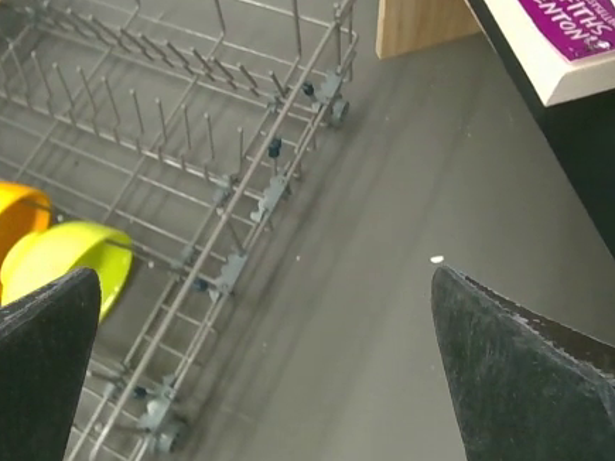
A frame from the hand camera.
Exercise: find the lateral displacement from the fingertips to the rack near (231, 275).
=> For the rack near (231, 275): 1.4 inches left.
